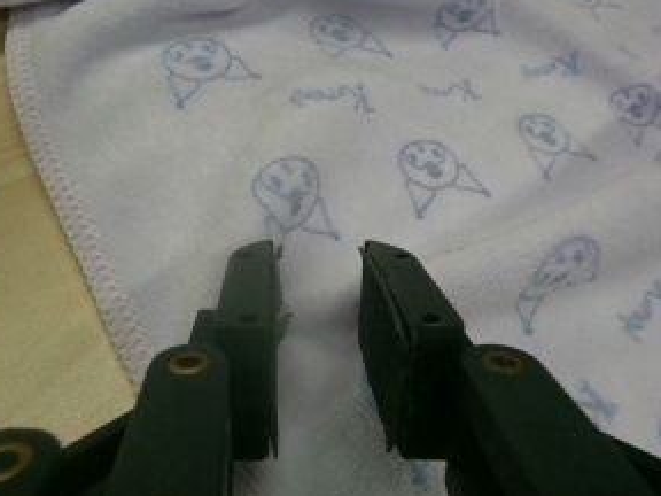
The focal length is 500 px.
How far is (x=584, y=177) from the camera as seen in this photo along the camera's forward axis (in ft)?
0.586

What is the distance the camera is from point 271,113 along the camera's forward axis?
13.6 cm

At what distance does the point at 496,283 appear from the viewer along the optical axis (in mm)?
127

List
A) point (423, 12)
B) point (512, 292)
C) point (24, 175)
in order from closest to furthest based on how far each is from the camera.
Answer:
point (24, 175)
point (512, 292)
point (423, 12)

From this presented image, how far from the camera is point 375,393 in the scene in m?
0.090

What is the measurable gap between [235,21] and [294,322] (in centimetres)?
10.5

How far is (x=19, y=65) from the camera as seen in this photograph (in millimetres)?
109

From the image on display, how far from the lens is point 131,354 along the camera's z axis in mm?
84

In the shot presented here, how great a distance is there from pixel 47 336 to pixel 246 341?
0.168ft

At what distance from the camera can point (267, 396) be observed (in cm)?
7.3

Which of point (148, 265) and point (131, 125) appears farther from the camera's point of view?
point (131, 125)

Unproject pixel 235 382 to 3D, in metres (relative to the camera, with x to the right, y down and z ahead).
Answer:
(-0.014, 0.020, 0.072)

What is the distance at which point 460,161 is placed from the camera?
16.2 cm

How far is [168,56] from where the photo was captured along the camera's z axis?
13.4 cm

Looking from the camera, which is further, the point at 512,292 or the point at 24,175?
the point at 512,292

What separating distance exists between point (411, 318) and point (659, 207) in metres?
0.140

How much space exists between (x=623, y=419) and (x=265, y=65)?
0.132 metres

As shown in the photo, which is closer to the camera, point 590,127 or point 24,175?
point 24,175

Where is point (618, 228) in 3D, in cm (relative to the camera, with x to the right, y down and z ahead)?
(8.6, -0.6, 16.2)

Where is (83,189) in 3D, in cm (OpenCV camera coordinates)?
(-5.1, -1.2, 9.7)

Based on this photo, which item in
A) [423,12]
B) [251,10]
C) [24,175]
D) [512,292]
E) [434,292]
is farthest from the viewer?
[423,12]

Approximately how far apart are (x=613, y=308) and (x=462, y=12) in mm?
122

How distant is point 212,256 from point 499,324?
70 mm
